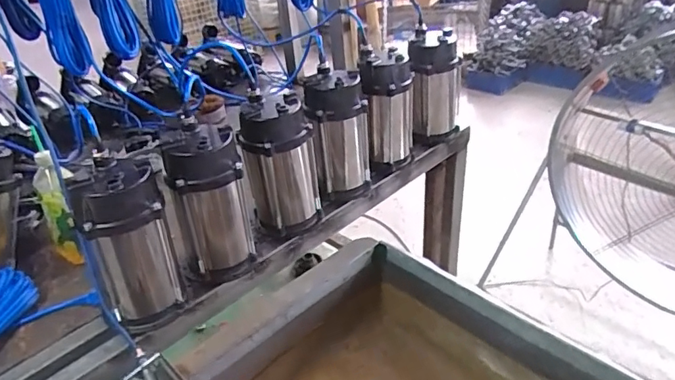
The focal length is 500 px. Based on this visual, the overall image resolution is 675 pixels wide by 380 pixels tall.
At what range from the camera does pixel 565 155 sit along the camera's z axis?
1416 millimetres

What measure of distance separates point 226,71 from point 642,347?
5.239 ft

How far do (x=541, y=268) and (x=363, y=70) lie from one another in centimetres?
127.4

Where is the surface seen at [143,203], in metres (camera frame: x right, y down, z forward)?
(-0.269, 0.019, 0.690)

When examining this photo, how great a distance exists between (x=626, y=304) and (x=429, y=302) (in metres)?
1.09

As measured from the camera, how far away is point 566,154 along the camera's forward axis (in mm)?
1411

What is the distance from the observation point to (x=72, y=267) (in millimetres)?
939

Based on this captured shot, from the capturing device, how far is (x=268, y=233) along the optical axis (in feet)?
3.12

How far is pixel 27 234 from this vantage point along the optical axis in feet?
3.17

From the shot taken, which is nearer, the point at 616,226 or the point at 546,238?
the point at 616,226

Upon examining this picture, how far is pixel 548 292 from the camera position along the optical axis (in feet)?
5.86

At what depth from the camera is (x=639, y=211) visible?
4.356ft

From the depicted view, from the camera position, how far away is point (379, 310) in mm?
915

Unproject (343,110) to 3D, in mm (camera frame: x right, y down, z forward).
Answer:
(11, -151, 944)

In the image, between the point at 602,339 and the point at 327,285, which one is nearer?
the point at 327,285

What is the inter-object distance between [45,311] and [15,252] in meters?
0.18

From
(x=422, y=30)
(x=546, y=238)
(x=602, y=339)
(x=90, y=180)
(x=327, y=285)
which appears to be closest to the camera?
(x=90, y=180)

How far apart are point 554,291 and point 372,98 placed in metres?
1.18

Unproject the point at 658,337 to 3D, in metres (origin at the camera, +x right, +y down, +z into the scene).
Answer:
(1.006, 0.463, 1.563)

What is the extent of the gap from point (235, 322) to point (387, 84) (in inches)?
21.84

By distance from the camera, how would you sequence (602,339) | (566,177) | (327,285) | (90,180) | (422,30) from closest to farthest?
(90,180) < (327,285) < (422,30) < (566,177) < (602,339)

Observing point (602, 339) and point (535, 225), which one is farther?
point (535, 225)

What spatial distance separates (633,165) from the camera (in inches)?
51.19
